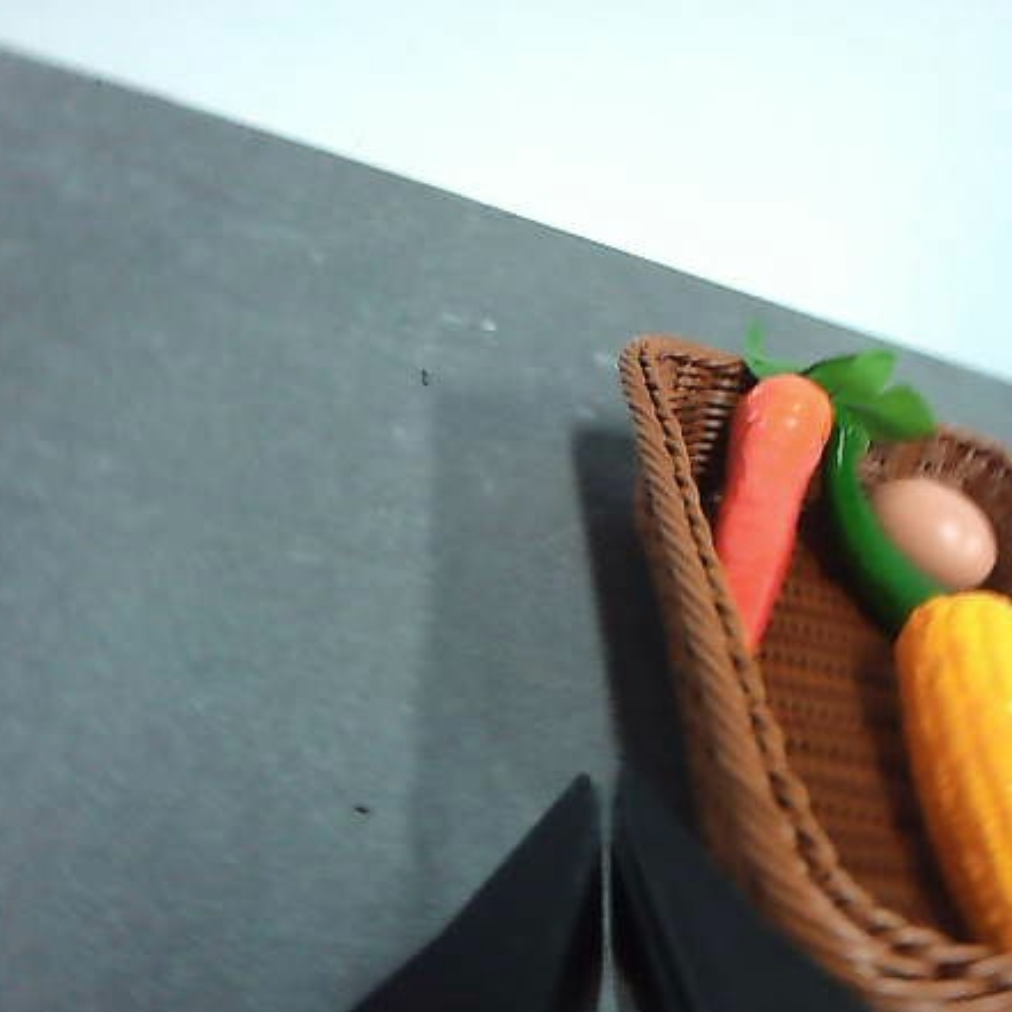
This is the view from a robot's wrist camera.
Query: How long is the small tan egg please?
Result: 2.2 inches
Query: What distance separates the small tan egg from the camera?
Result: 16.9 inches
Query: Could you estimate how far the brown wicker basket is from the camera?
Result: 10.0 inches
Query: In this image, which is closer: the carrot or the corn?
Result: The corn
